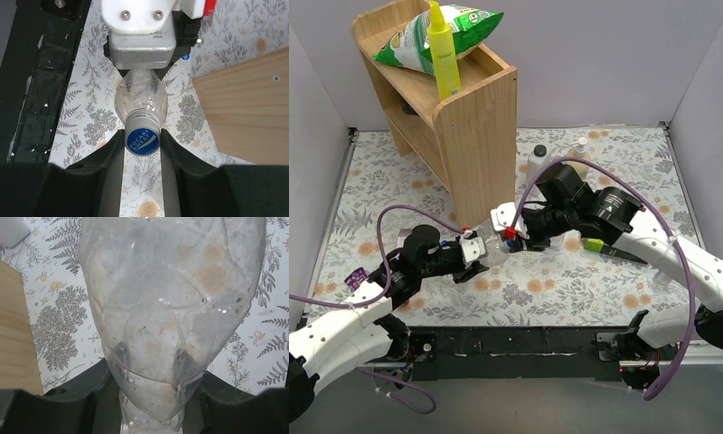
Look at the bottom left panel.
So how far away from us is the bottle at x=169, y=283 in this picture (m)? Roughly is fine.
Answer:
0.07
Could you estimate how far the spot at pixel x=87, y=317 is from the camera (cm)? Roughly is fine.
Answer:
31
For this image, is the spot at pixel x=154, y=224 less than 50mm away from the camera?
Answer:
no
